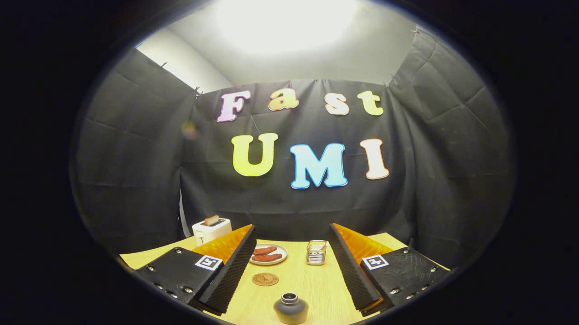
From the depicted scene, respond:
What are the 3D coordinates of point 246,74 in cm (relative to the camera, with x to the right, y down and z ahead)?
(-92.0, -211.0, 221.9)

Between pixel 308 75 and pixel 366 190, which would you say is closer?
pixel 366 190

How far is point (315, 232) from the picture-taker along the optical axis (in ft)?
2.557

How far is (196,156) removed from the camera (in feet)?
3.150

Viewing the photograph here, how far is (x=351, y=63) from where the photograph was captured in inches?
65.57

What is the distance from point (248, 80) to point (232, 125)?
7.219 ft

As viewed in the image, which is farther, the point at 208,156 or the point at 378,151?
the point at 208,156

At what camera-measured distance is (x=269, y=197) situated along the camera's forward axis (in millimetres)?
853

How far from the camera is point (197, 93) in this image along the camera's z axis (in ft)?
3.856

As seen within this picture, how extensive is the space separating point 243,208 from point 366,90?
4.584 feet

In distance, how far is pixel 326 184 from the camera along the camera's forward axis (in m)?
0.822

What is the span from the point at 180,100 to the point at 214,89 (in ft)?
4.288

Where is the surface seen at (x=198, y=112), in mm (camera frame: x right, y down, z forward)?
(-892, -598, 1079)

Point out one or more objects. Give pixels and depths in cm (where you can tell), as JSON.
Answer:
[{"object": "clear glass cup", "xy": [316, 252]}, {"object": "small dark grey bottle", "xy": [291, 308]}, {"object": "white toaster", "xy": [211, 229], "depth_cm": 50.9}, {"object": "wooden table", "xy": [316, 284]}, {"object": "round brown coaster", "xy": [265, 279]}]

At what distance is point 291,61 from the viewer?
1865mm

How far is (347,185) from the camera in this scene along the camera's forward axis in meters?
0.813

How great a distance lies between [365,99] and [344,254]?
120.9 cm

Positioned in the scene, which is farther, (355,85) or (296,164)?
(355,85)
